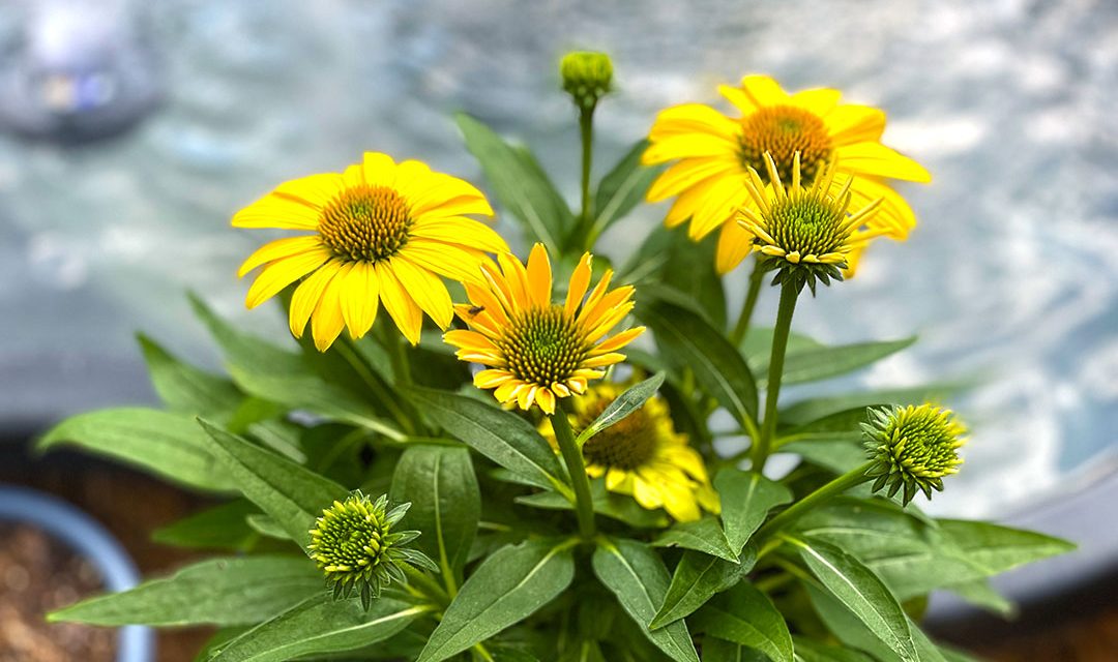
**Checking: how far is the flower center bristles at pixel [365, 223] from the green flower disc florets at pixel [363, 547] in m?**
0.10

**For this image, determine the depth of the green leaf at pixel [206, 594]. Use m.**
0.52

**What's the 3D distance the yellow coneflower at pixel [778, 137] to the green leaf at pixel [206, 594] in m?**
0.23

**Order the spot at [889, 527] and the green flower disc florets at pixel [363, 547] by distance to the camera: which is closest?**
green flower disc florets at pixel [363, 547]

**So how far away from us is the yellow coneflower at pixel [778, 137] in this picture in m?**
0.50

**What's the depth to the flower center bristles at pixel [365, 223] in m?**
0.46

**How far does the green stem at pixel [774, 371] lie from the point of view of this shot in m?**
0.48

**Along the viewing direction, how far away is the spot at [943, 560] in m?**
0.54

